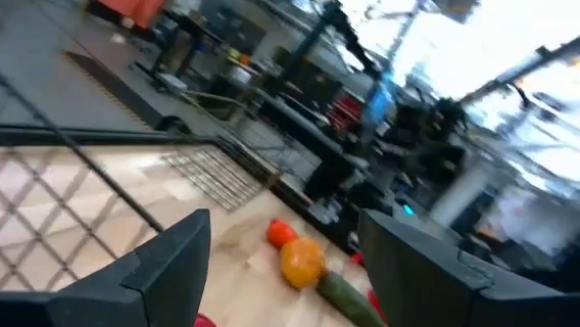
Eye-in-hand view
what's the side-to-side gap from the fingers to the orange tomato at (301, 253)
Reply in plain English. Just about 2.2 inches right.
Tell me the along-axis distance from the gripper's tips to the orange tomato at (301, 253). Reply in plain English. The orange tomato at (301, 253): 12.2 inches.
How far do you have to raise or lower the gripper, in its own frame, to point straight at the orange tomato at (301, 253)? Reply in plain English. Around 9.1 inches down, I think.
